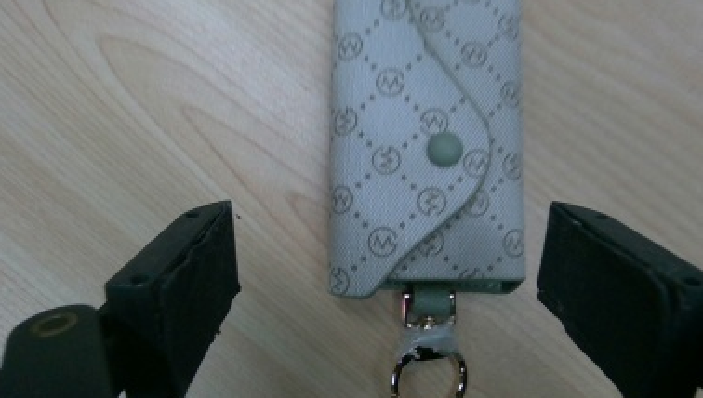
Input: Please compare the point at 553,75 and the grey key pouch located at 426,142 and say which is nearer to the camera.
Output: the grey key pouch located at 426,142
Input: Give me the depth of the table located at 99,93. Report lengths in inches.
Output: 5.6in
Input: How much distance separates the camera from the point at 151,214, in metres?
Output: 0.139m
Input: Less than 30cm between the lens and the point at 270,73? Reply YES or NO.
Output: YES
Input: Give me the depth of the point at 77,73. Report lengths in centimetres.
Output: 14.2cm
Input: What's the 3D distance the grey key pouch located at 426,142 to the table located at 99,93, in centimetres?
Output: 11.5cm
